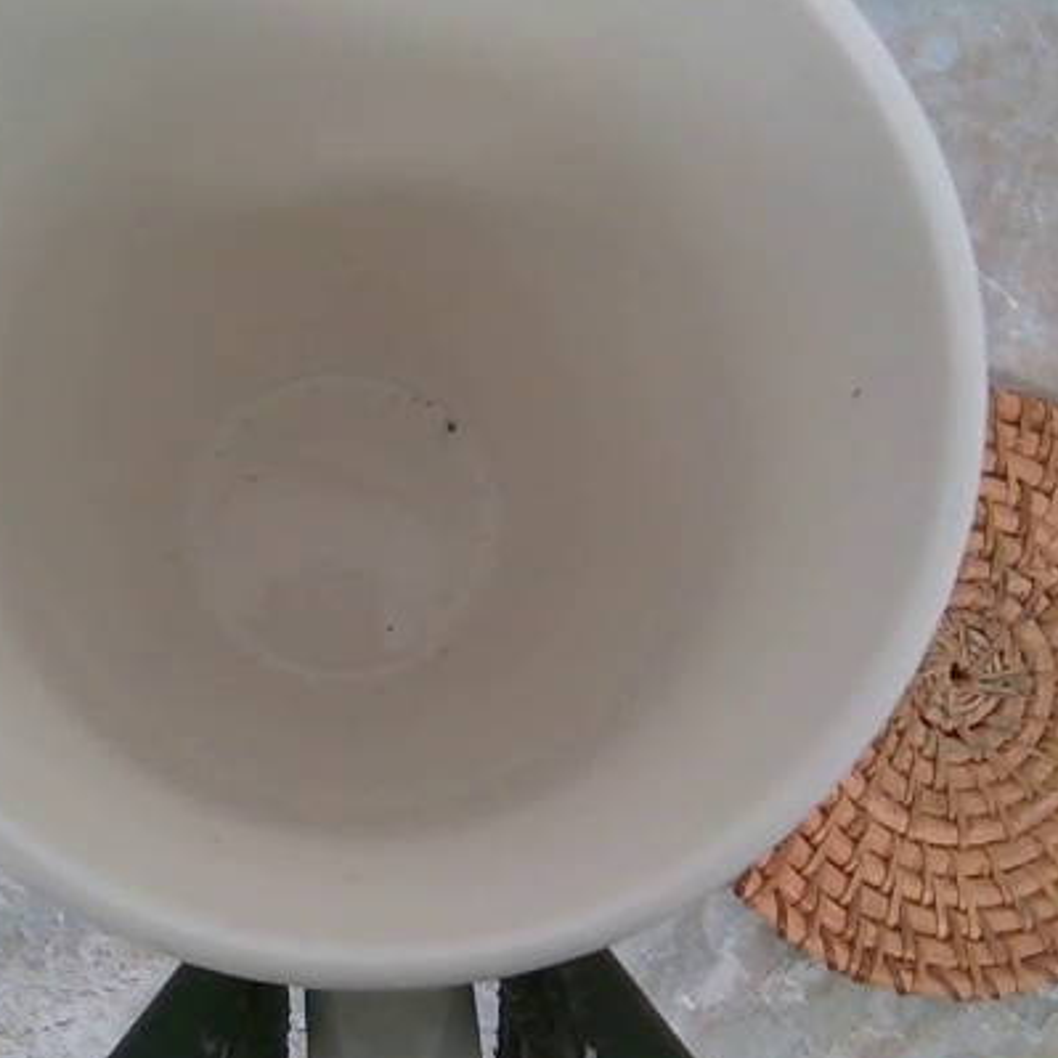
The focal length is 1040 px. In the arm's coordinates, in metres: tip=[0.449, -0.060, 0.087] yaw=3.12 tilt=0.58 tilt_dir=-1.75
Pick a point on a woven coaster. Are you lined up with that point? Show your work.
Woven coaster: at (1035, 804)
Spot straight below the gripper: (396, 930)
Gap right in the image: about 0.121 m
Gap up in the image: about 0.000 m
Image right, in the arm's axes = (cos(yaw), sin(yaw)) = (cos(3.12), sin(3.12)) = (-1.000, 0.022)
Image up, in the arm's axes = (-sin(yaw), cos(yaw)) = (-0.022, -1.000)
Move = gap right * image right + gap up * image up = 0.121 * (-1.000, 0.022) + 0.000 * (-0.022, -1.000) = (-0.121, 0.003) m
Goal = tip + move = (0.449, -0.060) + (-0.121, 0.003) = (0.328, -0.057) m
Distance to move = sqrt((-0.121)^2 + 0.003^2) = 0.121 m
Lined up (within 0.02 m)? 0.121 >= 0.02, so no
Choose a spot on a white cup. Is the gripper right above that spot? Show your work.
White cup: at (369, 396)
Spot straight below the gripper: (396, 930)
Gap right in the image: about 0.002 m
Gap up in the image: about 0.061 m
Image right, in the arm's axes = (cos(yaw), sin(yaw)) = (cos(3.12), sin(3.12)) = (-1.000, 0.022)
Image up, in the arm's axes = (-sin(yaw), cos(yaw)) = (-0.022, -1.000)
Move = gap right * image right + gap up * image up = 0.002 * (-1.000, 0.022) + 0.061 * (-0.022, -1.000) = (-0.003, -0.061) m
Goal = tip + move = (0.449, -0.060) + (-0.003, -0.061) = (0.446, -0.121) m
Distance to move = sqrt((-0.003)^2 + (-0.061)^2) = 0.061 m
Lined up (within 0.02 m)? 0.061 >= 0.02, so no
